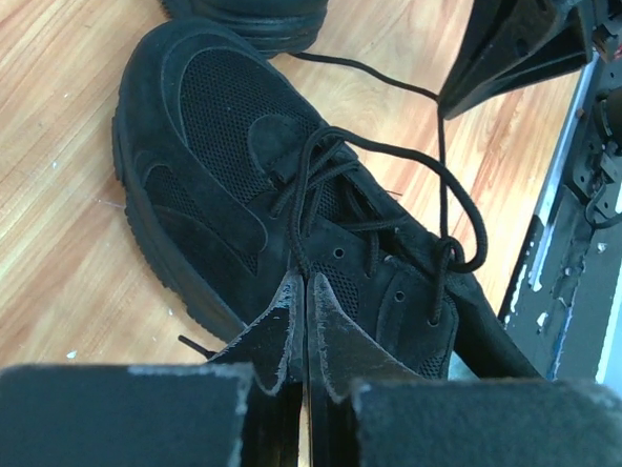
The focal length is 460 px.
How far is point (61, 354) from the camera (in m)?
0.205
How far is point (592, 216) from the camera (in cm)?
41.8
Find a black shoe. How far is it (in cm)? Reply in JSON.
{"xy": [267, 3], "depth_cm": 21.9}
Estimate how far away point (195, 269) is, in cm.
20.4
